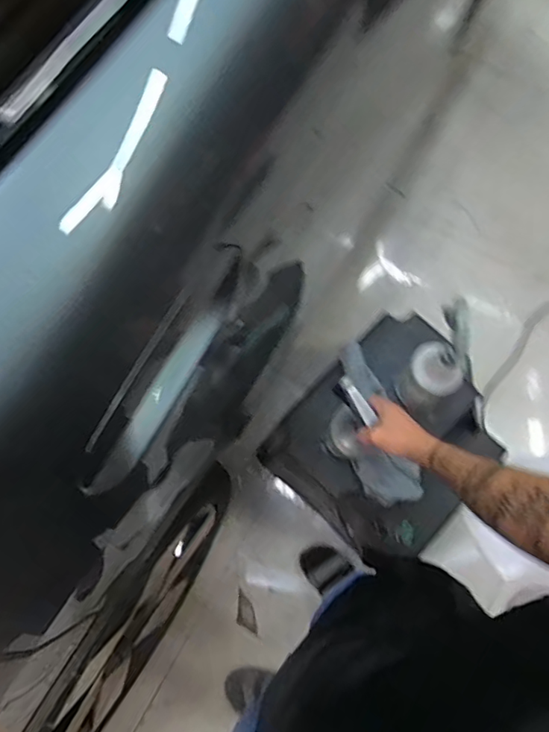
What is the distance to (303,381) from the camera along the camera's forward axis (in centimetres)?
144.8

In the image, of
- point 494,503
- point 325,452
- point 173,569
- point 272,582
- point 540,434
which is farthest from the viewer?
point 540,434

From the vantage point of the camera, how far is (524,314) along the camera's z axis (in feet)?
5.261

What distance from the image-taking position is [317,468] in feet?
3.448

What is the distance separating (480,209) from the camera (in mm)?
1576

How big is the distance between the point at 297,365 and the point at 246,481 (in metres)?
0.335

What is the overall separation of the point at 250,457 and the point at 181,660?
20.20 inches

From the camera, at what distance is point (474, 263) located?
5.204 ft

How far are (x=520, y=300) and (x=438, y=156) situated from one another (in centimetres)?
48.8

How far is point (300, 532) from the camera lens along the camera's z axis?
1359mm

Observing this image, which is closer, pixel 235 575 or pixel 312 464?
pixel 312 464

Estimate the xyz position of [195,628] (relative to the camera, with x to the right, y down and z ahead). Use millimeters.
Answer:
(-195, 649, 1314)

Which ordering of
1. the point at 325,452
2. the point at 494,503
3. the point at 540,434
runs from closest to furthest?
the point at 494,503, the point at 325,452, the point at 540,434

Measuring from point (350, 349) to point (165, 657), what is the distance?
2.886 feet

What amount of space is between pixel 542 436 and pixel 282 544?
0.825m

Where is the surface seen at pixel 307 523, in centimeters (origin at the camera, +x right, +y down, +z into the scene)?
(8.5, 40.4, 136.2)

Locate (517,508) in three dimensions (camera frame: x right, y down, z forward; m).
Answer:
(0.230, 0.135, 0.503)

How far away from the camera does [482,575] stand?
1176 mm

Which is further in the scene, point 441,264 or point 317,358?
point 441,264

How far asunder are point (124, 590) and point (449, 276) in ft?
4.214

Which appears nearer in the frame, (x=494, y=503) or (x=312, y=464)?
(x=494, y=503)

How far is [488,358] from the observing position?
171.0cm

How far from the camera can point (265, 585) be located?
4.425 ft
